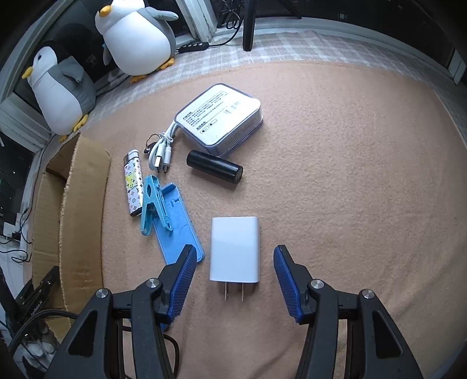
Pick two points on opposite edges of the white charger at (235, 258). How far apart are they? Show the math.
Real size ≈ 3.5 cm
Edge pixels: (210, 257), (260, 259)
Size in the image = sqrt((260 - 210)^2 + (259 - 257)^2) = 50 px
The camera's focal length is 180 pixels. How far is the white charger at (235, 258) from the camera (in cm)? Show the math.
Depth = focal length * real size / size in the image = 180 * 3.5 / 50 = 12.6 cm
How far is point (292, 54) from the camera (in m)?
0.201
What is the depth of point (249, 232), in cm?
12.2
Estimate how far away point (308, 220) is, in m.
0.136
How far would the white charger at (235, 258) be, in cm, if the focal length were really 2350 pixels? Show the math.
Depth = focal length * real size / size in the image = 2350 * 3.5 / 50 = 164.5 cm
